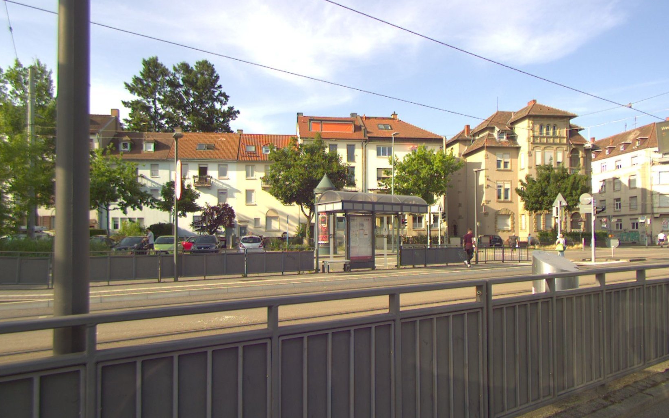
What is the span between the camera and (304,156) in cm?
3641

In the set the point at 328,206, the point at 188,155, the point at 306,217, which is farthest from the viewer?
the point at 188,155

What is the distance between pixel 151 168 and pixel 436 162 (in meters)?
32.3

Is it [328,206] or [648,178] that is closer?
[328,206]

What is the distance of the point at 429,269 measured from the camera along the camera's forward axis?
1479 cm

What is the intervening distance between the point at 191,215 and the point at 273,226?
9721 mm

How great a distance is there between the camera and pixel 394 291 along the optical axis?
34.2ft

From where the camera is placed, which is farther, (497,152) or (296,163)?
(497,152)

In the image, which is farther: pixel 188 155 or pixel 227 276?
pixel 188 155

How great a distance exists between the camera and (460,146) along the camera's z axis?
57.8 m

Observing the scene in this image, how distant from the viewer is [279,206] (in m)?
48.4

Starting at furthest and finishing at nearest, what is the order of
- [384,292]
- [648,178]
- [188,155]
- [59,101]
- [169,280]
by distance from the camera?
[648,178] → [188,155] → [169,280] → [384,292] → [59,101]

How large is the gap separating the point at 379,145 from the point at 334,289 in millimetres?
44025

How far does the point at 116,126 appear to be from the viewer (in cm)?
5071

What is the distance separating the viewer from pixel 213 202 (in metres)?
40.8

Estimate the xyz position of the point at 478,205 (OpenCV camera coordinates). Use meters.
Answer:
(18.83, -0.43, 53.40)

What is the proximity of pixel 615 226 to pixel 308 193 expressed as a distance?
58943mm

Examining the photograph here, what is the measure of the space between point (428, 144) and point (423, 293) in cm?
4382

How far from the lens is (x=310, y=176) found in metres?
36.7

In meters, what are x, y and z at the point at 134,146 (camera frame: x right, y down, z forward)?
(-24.02, -7.24, 47.18)

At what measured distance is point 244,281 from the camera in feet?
36.5

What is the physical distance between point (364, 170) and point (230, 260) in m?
37.7

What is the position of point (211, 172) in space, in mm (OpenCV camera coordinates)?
(-14693, -4146, 47292)
